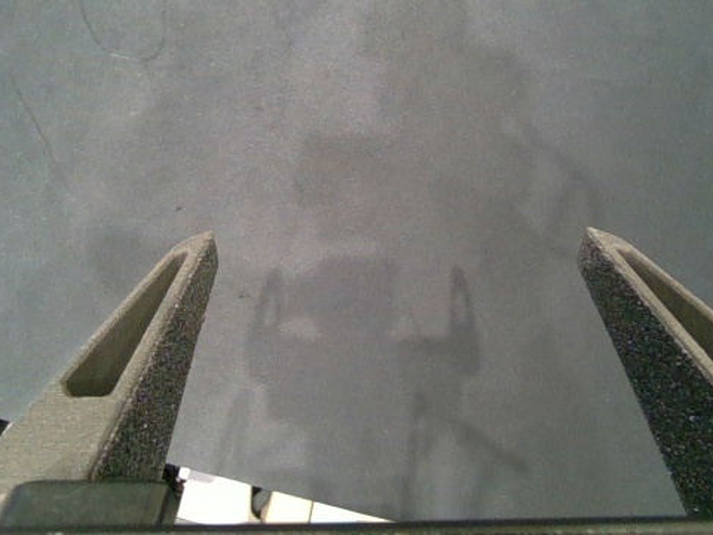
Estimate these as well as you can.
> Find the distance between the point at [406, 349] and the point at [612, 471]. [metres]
Around 0.144 m.
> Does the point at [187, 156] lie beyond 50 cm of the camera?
no
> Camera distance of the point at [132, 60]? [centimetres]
It's 26.2 cm away.
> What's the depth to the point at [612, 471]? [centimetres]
I'd estimate 28.2 cm.
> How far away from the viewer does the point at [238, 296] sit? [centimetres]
Depth: 27.0 cm.
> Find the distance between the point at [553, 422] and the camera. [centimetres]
About 28.0 cm.
